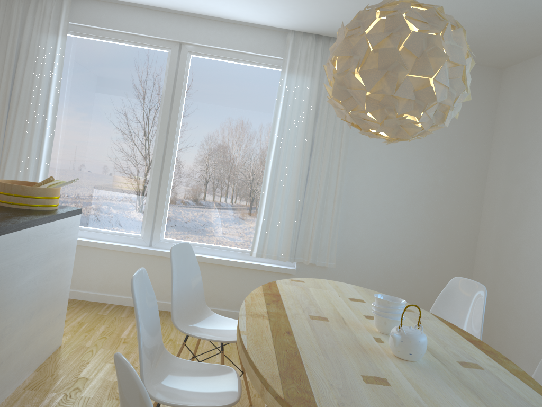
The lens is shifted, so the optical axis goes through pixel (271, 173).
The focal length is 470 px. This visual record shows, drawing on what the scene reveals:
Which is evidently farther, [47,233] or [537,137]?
[537,137]

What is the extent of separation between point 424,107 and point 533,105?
8.65ft

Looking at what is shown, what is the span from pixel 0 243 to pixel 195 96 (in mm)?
2529

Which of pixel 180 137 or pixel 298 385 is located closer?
pixel 298 385

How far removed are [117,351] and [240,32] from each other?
2864mm

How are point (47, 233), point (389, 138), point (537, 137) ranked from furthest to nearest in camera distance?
point (537, 137), point (47, 233), point (389, 138)

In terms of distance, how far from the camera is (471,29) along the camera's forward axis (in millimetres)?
3596

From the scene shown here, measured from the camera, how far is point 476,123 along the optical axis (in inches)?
176

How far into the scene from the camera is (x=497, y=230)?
419 cm

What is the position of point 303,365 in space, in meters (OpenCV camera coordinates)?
(0.11, 0.67, 1.64)

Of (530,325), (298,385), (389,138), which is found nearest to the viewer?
(298,385)

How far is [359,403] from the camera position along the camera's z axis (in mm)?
1413

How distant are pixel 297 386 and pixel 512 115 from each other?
367 cm

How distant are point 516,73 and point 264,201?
101 inches

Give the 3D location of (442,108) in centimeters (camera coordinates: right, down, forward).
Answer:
(69, -27, 190)

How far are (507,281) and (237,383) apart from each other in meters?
2.87

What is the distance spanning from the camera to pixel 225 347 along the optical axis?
3.62 meters

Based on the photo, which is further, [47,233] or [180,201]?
[180,201]

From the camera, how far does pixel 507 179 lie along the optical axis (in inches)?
163

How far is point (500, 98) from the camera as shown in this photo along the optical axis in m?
4.47

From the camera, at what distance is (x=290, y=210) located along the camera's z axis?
4.26 metres

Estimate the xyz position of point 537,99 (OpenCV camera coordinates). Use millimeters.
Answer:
(2214, -618, 3892)

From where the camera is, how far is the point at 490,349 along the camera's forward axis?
2148mm
